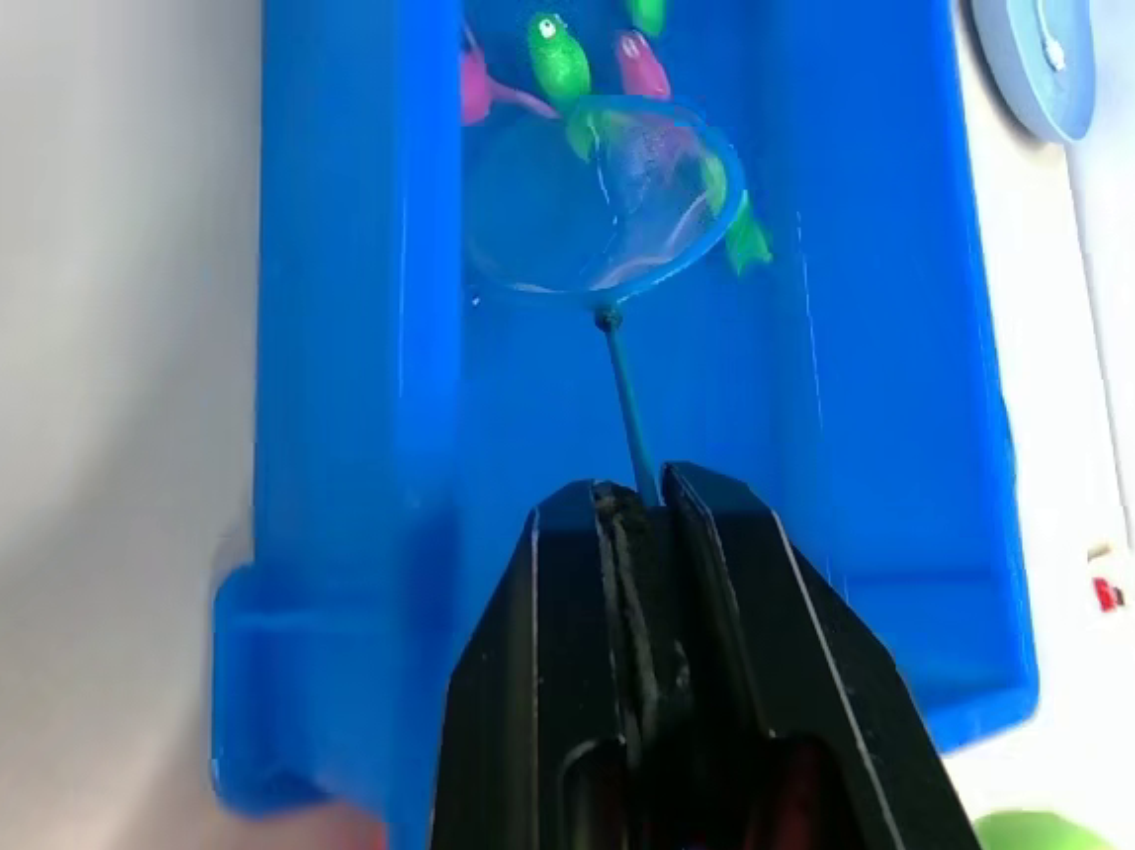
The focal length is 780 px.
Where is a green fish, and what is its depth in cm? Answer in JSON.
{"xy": [556, 50], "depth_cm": 20.0}
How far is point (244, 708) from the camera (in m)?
0.151
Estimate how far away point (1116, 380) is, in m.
0.581
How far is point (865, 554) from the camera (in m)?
0.240
